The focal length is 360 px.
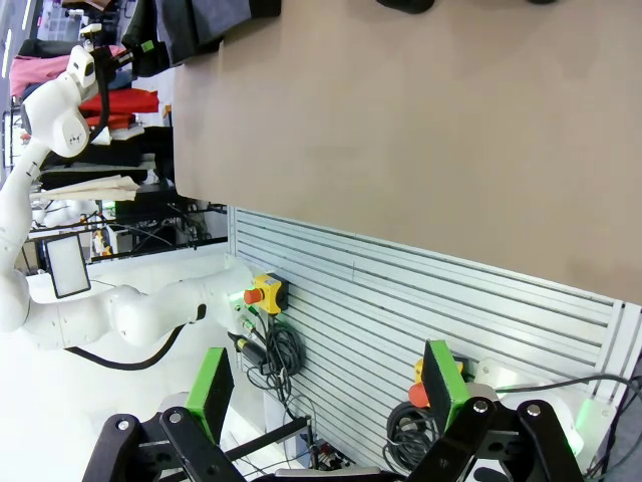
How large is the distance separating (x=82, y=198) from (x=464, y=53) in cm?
195.4

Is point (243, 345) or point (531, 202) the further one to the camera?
point (243, 345)

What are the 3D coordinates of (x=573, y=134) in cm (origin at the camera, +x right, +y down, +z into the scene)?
(23.8, -10.8, 27.3)

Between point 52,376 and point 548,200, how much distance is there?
4.684ft

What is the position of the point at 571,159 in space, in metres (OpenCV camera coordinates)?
(0.237, -0.085, 0.280)

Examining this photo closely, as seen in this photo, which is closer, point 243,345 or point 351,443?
point 351,443

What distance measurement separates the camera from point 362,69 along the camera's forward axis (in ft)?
1.47

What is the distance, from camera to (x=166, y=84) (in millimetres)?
3236

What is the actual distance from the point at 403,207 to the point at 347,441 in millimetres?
668

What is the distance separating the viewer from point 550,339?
1.432 ft

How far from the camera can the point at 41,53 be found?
5.430 feet

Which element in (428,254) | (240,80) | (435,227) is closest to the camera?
(435,227)

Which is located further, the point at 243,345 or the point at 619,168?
the point at 243,345

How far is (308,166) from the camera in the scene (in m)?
0.56

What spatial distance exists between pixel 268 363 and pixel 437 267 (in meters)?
0.60

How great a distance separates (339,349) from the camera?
79.3 cm

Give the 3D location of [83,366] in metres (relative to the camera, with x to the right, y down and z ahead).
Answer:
(-0.858, 0.424, 1.072)

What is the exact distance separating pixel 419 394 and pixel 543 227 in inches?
12.46

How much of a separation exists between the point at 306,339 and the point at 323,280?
183mm

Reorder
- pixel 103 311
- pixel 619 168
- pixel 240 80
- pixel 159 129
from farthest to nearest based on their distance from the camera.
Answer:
1. pixel 159 129
2. pixel 103 311
3. pixel 240 80
4. pixel 619 168

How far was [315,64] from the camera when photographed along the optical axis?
0.51 m

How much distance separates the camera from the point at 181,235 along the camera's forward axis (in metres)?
3.46

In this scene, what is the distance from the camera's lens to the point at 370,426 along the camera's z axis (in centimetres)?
75.6
